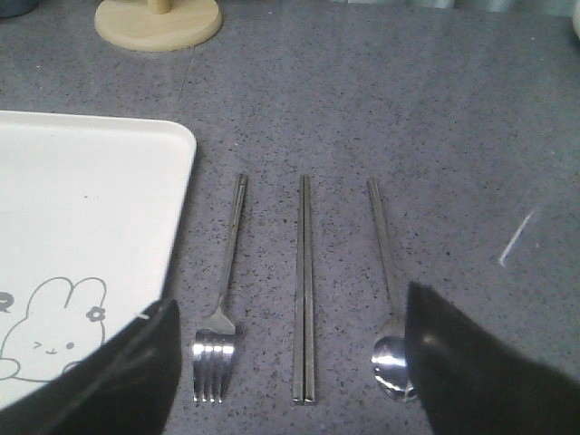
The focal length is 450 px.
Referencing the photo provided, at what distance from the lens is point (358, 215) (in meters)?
0.36

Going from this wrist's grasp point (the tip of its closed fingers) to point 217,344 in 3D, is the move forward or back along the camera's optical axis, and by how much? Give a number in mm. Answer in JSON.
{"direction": "forward", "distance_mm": 162}

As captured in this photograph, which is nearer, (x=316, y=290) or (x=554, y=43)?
(x=316, y=290)

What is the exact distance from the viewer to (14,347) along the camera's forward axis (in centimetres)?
27.4

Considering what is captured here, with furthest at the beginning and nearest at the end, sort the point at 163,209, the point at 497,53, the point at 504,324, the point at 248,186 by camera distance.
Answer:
the point at 497,53
the point at 248,186
the point at 163,209
the point at 504,324

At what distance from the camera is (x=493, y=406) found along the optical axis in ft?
0.24

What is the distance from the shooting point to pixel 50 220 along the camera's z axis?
1.111 feet

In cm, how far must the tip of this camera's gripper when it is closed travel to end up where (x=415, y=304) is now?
3.0

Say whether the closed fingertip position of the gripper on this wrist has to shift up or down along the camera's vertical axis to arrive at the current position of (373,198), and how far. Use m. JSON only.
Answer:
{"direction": "up", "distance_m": 0.039}

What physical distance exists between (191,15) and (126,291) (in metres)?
0.37

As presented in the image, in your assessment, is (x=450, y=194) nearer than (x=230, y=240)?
No

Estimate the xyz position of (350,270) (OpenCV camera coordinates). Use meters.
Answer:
(0.046, 0.046, 0.324)

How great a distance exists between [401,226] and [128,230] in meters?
0.21

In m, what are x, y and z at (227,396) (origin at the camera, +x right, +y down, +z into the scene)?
(-0.035, 0.111, 0.263)

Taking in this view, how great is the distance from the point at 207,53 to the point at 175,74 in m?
0.05

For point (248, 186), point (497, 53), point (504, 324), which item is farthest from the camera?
point (497, 53)

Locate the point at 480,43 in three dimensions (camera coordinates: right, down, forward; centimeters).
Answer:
(23.8, -20.1, 55.3)

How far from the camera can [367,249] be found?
0.34m

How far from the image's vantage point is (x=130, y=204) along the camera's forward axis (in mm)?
353

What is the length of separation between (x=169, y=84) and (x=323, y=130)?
6.72 inches

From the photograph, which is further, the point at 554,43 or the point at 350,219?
the point at 554,43

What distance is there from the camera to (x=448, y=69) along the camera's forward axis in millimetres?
511

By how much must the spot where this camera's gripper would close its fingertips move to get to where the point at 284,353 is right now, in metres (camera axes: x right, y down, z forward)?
(-0.005, 0.060, 0.165)

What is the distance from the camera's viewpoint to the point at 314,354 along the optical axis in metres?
0.28

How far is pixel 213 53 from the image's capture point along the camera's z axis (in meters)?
0.51

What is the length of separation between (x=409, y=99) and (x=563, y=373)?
29.0 cm

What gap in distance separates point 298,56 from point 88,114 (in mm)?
236
